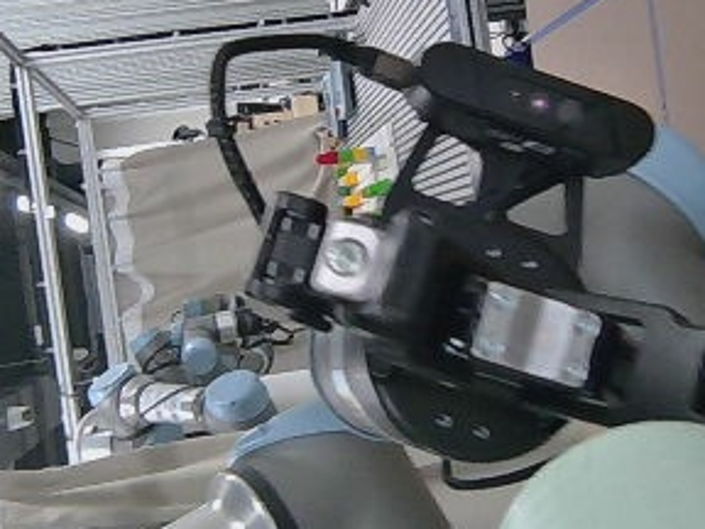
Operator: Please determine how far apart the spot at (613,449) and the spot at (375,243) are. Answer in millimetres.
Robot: Around 163 millimetres.
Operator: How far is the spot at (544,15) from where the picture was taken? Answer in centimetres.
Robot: About 132.4 centimetres from the camera.
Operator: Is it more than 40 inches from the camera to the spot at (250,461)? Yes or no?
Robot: No
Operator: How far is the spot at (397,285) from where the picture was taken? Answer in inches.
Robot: The camera is 13.6 inches from the spot at (397,285).
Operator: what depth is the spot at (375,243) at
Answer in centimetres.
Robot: The depth is 35.0 centimetres.
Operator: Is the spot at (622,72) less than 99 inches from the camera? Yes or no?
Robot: Yes
